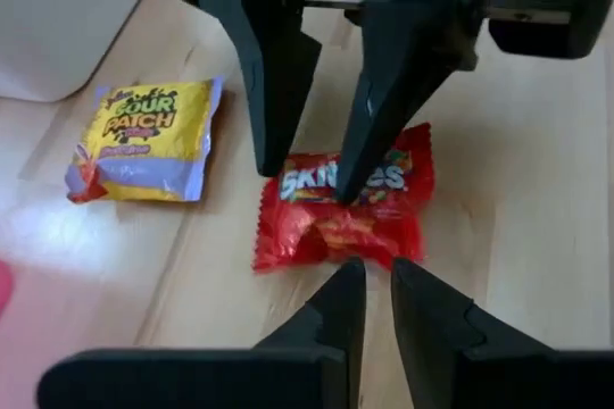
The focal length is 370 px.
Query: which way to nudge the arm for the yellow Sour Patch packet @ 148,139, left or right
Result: Left
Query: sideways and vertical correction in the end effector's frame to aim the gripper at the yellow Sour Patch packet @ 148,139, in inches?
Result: 4.3 in to the left, 1.0 in up
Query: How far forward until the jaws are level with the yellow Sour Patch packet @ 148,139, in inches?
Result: 3.5 in
